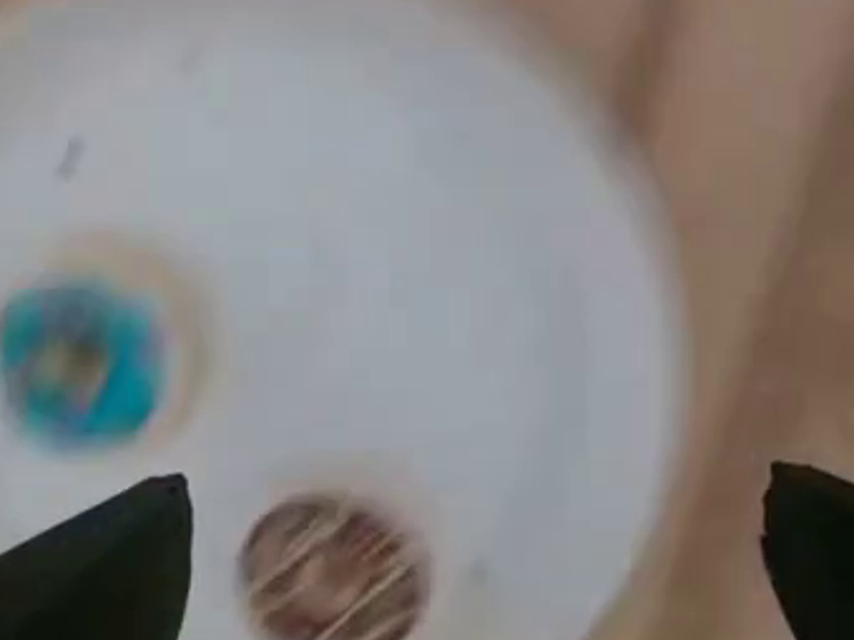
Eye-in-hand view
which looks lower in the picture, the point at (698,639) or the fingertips The point at (698,639)
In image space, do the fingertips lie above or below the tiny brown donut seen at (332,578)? Above
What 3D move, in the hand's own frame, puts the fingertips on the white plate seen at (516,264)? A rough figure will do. 18 millimetres to the right, 8 millimetres up, 90 millimetres forward
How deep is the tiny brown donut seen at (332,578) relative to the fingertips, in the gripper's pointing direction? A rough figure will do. About 79 millimetres
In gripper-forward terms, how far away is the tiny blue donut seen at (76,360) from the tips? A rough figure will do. About 91 millimetres
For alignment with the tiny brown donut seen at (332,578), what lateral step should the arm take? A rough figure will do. 27 millimetres to the left
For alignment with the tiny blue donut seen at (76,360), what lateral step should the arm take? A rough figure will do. 89 millimetres to the left
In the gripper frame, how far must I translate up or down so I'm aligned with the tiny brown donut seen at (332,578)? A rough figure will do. 71 millimetres down
